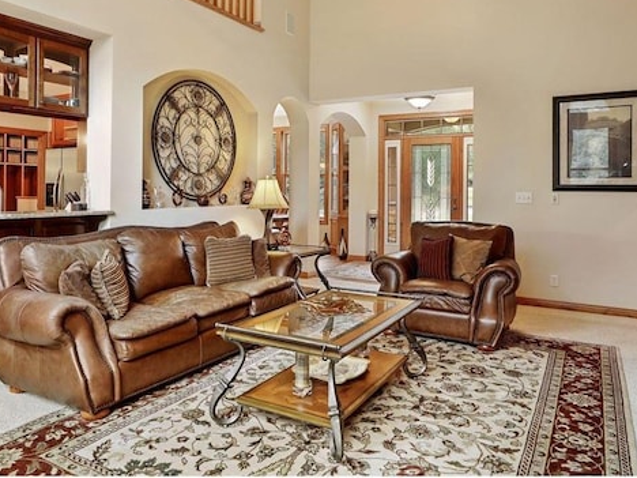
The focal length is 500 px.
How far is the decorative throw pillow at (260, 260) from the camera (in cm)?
452.7
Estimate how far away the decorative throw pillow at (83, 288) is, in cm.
302.1
